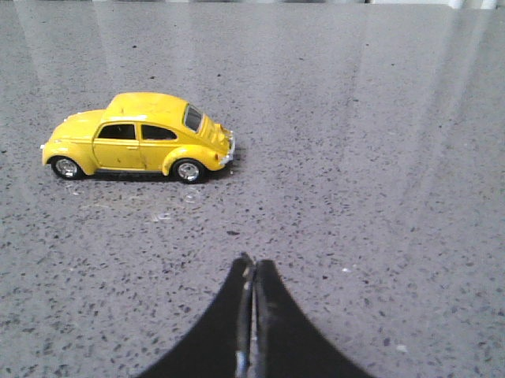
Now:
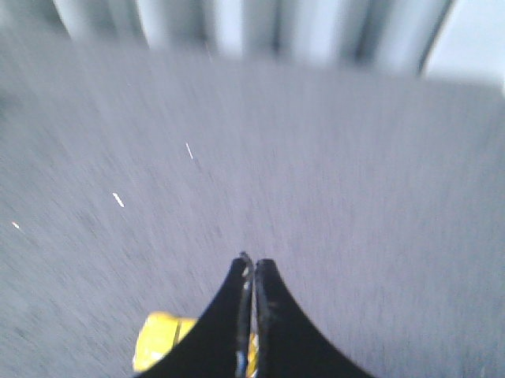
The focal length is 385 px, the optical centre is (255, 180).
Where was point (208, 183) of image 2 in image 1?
[151, 58]
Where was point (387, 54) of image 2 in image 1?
out of view
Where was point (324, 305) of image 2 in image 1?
[288, 118]
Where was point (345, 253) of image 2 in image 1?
[309, 87]
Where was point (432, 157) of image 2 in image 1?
[395, 37]
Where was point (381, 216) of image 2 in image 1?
[347, 67]
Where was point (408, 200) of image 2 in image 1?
[375, 58]
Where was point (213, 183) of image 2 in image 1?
[157, 58]
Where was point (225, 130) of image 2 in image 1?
[173, 32]
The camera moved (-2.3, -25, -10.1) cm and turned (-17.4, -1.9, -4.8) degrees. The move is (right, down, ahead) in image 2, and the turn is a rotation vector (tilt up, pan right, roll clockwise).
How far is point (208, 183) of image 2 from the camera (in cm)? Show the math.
Match in image 1: (151, 58)
Lens distortion: small
Without the rotation = (151, 58) rotated by (17.4, 1.9, 4.8) degrees = (166, -97)
Disparity in y = -97 - 183 = -280 px
Pixels from centre = -97 - 180 = -277 px
Depth = (focal length * move down - pixels from centre * move ahead) / disparity = (385 * (-25) - (-277) * (-10.1)) / (-280) = (-9625 - 2797.7) / (-280) = -12422.7 / (-280) = 44.4 cm
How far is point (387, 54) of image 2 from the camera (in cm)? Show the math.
Match in image 1: out of view, so can't triangulate
Estimated depth ~ 59.1 cm
